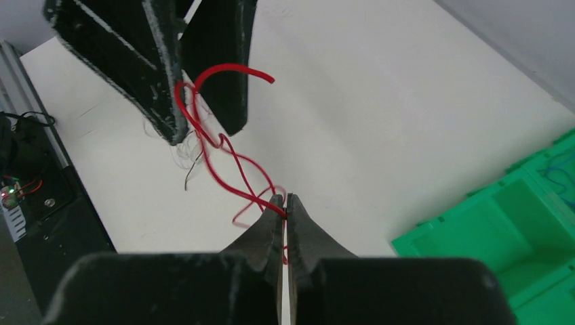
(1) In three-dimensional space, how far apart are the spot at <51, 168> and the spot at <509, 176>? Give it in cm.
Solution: Just about 69.8 centimetres.
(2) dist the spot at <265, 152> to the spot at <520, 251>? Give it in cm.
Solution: My estimate is 39.4 centimetres.
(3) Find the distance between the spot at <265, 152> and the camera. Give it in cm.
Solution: It's 48.0 centimetres away.
